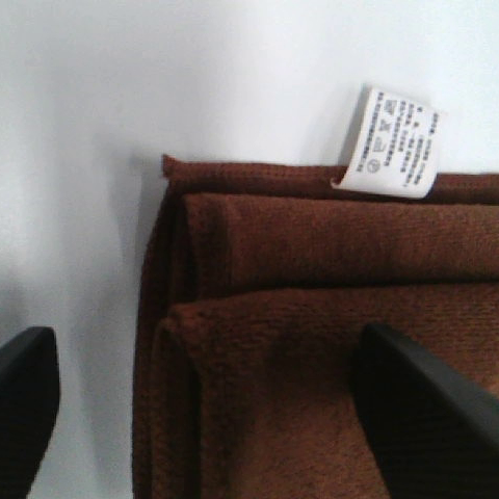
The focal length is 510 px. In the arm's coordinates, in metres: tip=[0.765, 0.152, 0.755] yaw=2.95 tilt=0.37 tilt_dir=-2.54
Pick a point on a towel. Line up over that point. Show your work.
Towel: pixel (335, 343)
Where the gripper would land: (206, 361)
Offset right in the image ≈ 0.028 m
Offset up in the image ≈ 0.006 m
Image right, in the arm's axes = (cos(yaw), sin(yaw)) = (cos(2.95), sin(2.95)) = (-0.982, 0.190)
Image up, in the arm's axes = (-sin(yaw), cos(yaw)) = (-0.190, -0.982)
Move = offset right × image right + offset up × image up = 0.028 × (-0.982, 0.190) + 0.006 × (-0.190, -0.982) = (-0.029, -0.001) m
Goal = tip + move = (0.765, 0.152) + (-0.029, -0.001) = (0.736, 0.151) m
Distance to move = √((-0.029)² + (-0.001)²) = 0.029 m
Lined up already (within 0.02 m)? 0.029 ≥ 0.02, so no
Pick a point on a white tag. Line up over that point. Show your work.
White tag: pixel (388, 141)
Where the gripper would land: (206, 361)
Offset right in the image ≈ 0.059 m
Offset up in the image ≈ 0.054 m
Image right, in the arm's axes = (cos(yaw), sin(yaw)) = (cos(2.95), sin(2.95)) = (-0.982, 0.190)
Image up, in the arm's axes = (-sin(yaw), cos(yaw)) = (-0.190, -0.982)
Move = offset right × image right + offset up × image up = 0.059 × (-0.982, 0.190) + 0.054 × (-0.190, -0.982) = (-0.068, -0.042) m
Goal = tip + move = (0.765, 0.152) + (-0.068, -0.042) = (0.697, 0.110) m
Distance to move = √((-0.068)² + (-0.042)²) = 0.080 m
Lined up already (within 0.02 m)? 0.080 ≥ 0.02, so no
